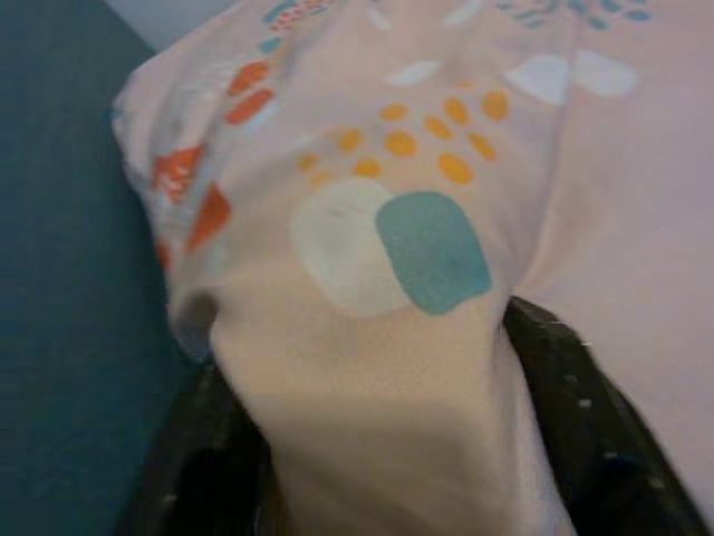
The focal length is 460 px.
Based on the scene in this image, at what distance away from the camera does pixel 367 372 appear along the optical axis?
0.065 m

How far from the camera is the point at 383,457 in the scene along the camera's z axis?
0.063 meters

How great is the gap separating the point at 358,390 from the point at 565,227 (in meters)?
0.080

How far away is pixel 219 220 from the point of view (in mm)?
96

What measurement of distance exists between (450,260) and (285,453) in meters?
0.040

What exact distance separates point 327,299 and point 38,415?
0.613 feet

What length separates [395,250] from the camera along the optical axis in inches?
2.93

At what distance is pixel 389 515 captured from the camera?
6.4 centimetres

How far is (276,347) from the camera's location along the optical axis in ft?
0.224

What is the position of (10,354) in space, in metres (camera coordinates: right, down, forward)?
(-0.153, 0.039, 0.198)

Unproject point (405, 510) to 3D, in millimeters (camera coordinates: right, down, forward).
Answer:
(6, 34, 64)

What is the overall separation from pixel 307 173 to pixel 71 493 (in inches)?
7.00

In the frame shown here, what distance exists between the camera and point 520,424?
0.226ft

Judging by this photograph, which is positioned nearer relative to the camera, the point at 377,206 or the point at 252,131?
the point at 377,206

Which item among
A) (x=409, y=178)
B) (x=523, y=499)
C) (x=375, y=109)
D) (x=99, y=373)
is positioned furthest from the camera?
(x=99, y=373)

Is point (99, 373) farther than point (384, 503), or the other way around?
point (99, 373)

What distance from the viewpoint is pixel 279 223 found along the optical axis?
8.2 centimetres

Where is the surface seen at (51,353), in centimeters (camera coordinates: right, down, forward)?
(-14.8, 4.2, 21.6)

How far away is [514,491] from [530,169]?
7.8cm

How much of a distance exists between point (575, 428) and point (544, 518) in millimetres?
13

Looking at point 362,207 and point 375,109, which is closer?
point 362,207

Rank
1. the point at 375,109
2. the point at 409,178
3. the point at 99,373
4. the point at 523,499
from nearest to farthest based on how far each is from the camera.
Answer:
the point at 523,499 < the point at 409,178 < the point at 375,109 < the point at 99,373

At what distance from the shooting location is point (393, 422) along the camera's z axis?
0.204ft
